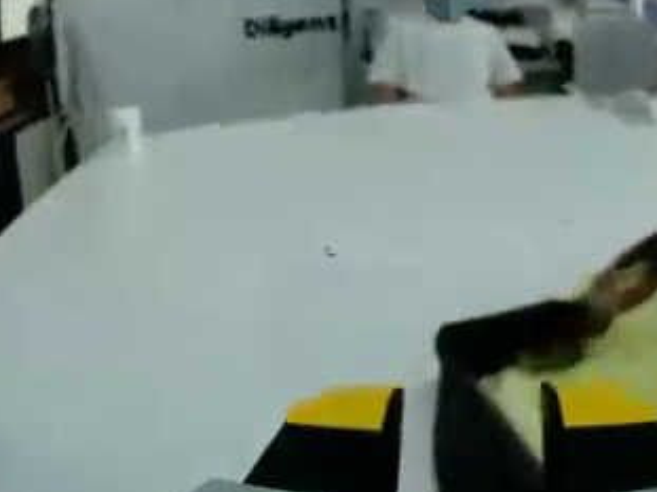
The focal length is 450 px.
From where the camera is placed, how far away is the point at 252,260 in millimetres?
408

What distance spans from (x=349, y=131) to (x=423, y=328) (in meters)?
0.532

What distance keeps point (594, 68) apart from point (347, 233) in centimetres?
200.7

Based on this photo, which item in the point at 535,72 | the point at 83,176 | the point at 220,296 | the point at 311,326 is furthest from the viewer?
the point at 535,72

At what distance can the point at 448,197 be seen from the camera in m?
0.482

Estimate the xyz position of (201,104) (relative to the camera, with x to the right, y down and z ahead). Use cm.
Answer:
(-77.5, -77.5, 247.1)

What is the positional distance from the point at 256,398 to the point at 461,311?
0.153m

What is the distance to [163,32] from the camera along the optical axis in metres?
2.232

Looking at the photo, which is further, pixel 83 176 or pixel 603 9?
pixel 603 9

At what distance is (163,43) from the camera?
225.7cm

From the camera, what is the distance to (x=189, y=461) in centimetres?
22.2

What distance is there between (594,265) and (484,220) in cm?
12.5

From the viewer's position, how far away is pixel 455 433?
193 mm

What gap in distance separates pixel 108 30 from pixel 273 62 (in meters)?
1.023

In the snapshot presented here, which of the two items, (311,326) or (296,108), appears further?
(296,108)

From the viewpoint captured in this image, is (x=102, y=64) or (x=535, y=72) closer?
(x=535, y=72)

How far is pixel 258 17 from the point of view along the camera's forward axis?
2.322 metres

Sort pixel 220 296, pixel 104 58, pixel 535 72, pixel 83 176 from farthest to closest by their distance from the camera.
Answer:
pixel 104 58 > pixel 535 72 > pixel 83 176 > pixel 220 296

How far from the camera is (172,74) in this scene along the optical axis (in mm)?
2353

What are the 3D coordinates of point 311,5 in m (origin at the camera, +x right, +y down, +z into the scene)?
(-0.167, -1.341, 2.316)

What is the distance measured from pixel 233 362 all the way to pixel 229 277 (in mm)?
108

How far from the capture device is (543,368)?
0.233 m

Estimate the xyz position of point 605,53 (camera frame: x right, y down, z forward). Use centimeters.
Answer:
(136.4, -97.6, 180.8)
